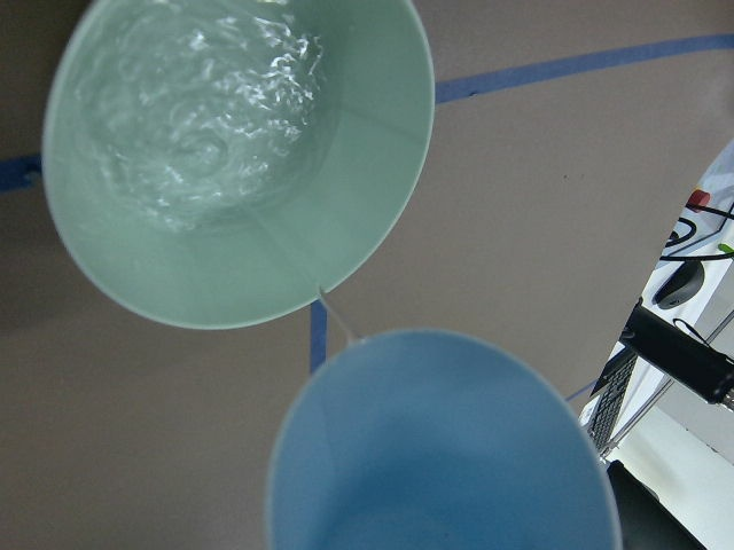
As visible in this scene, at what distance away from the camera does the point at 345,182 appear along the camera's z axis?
20.4 centimetres

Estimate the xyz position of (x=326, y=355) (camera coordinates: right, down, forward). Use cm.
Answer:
(-2.3, 4.6, 29.2)

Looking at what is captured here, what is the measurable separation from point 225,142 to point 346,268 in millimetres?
62

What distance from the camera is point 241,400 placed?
10.72 inches

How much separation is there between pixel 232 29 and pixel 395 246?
0.14 m

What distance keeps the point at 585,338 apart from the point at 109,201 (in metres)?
0.47

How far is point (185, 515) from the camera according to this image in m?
0.30

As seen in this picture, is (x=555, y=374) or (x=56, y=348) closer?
(x=56, y=348)

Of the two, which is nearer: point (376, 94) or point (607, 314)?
point (376, 94)

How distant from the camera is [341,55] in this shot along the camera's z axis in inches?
7.17

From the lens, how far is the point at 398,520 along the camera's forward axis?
18.1 cm

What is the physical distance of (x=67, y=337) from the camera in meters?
0.20

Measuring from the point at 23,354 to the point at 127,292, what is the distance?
72 millimetres

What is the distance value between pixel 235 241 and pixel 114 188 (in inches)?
1.83

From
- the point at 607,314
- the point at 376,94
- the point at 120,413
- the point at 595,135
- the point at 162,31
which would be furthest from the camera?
the point at 607,314

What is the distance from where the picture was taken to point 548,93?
0.28m

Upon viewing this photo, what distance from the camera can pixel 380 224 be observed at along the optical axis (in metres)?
0.20

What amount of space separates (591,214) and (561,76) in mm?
140

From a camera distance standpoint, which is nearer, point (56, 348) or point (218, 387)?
point (56, 348)

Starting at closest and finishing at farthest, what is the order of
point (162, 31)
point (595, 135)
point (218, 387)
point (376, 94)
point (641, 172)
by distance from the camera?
point (162, 31) < point (376, 94) < point (218, 387) < point (595, 135) < point (641, 172)

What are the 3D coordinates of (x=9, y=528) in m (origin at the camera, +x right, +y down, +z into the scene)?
(-0.155, 0.111, 0.228)

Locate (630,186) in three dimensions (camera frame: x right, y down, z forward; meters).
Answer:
(0.199, -0.066, 0.400)

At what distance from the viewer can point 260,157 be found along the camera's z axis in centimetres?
19.6
